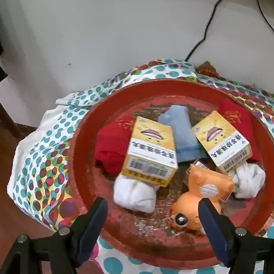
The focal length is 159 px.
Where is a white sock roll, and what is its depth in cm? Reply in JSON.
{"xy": [136, 193], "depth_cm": 15.5}
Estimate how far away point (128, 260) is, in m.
0.15
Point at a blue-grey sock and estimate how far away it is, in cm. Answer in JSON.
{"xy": [180, 135], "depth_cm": 21.5}
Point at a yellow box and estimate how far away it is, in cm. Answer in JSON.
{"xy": [150, 151], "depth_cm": 15.4}
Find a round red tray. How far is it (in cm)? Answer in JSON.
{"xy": [272, 164], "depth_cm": 20.0}
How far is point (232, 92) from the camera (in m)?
0.34
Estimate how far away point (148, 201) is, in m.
0.16
